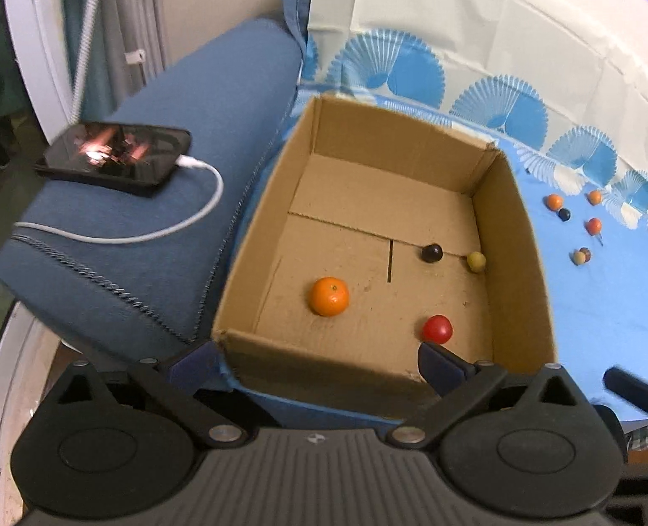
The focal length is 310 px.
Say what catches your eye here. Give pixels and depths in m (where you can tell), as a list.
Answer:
- white charging cable [168,228]
- red fruit [437,329]: 0.293 m
- yellow-green fruit [476,262]: 0.358 m
- dark fruit [432,252]: 0.358 m
- phone [115,158]: 0.209 m
- open cardboard box [520,255]: 0.299 m

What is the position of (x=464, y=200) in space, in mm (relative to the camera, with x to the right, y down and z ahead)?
(216, -97, 441)

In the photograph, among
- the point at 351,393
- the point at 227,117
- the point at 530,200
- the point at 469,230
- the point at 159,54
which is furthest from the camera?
the point at 159,54

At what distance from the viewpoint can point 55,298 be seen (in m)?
0.154

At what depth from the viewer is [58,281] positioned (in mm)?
158

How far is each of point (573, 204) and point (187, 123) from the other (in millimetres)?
761

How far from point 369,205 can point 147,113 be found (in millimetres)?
297

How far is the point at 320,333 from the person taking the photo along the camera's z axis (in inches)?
11.84

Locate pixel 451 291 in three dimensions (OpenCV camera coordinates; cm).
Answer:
(15.2, 3.4, 35.0)

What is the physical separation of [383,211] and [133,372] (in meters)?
0.368

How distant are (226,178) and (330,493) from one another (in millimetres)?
297

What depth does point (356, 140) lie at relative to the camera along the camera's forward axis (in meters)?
0.417

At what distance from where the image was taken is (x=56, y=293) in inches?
6.10

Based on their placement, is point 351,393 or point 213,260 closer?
point 351,393

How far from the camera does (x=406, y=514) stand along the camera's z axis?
0.037 metres

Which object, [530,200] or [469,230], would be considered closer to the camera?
[469,230]

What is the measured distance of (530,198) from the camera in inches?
20.44

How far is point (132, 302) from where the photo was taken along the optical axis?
187mm
